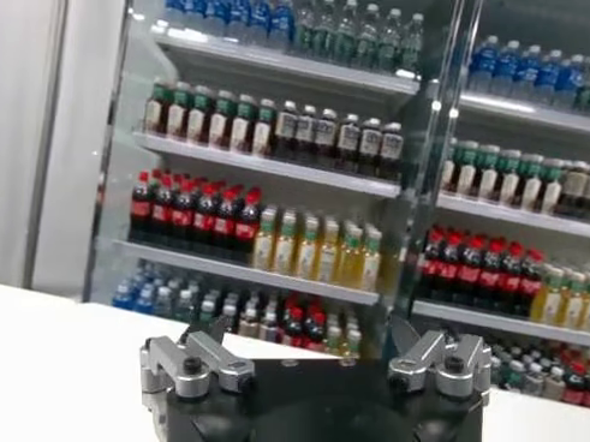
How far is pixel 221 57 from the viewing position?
131.3 cm

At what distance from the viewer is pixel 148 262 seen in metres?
1.577

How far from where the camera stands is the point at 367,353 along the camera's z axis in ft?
4.345

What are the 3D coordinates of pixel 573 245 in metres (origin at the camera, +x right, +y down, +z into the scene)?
(1.157, 0.103, 1.655)

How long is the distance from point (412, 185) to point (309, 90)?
0.592m

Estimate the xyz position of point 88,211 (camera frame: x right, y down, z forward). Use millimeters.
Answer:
(-1014, -44, 1917)

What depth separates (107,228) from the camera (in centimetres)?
132.0

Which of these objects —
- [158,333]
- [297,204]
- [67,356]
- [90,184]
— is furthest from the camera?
[90,184]

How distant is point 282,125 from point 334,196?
403mm

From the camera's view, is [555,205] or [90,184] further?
[90,184]

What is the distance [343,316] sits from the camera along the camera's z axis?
4.881 ft

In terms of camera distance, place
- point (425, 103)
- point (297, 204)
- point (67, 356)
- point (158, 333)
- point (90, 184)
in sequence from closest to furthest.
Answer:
point (67, 356) < point (158, 333) < point (425, 103) < point (297, 204) < point (90, 184)

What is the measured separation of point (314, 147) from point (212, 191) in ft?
1.221

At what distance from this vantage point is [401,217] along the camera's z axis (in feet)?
4.152

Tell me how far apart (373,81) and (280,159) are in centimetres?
39.2

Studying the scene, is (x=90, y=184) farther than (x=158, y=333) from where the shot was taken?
Yes

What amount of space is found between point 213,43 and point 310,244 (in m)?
0.721

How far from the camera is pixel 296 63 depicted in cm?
128.4

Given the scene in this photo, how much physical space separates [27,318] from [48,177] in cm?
168.0

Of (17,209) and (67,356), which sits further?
(17,209)

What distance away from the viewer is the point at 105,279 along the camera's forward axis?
1.472m

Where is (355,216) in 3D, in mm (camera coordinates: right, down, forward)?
(239, -16, 1587)

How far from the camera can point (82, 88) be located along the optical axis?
186.6 cm
